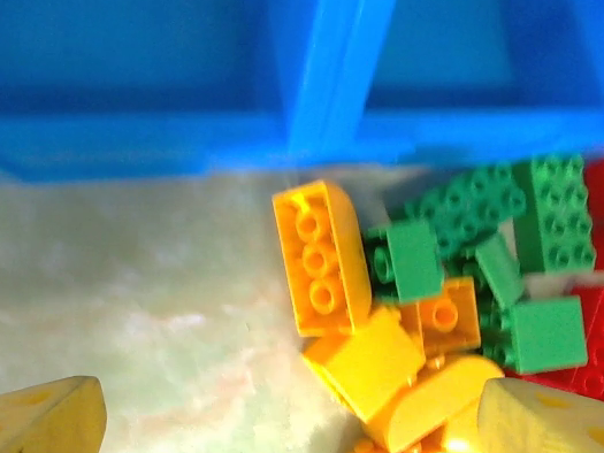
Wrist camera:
**Find an orange brick and give the pixel.**
x=320, y=260

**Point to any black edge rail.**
I'd need a view that shows the black edge rail, and this one doesn't.

**Tell me the distance from the viewpoint to the spot at pixel x=461, y=409. Tell me briefly.**
Depth: 7.8 inches.

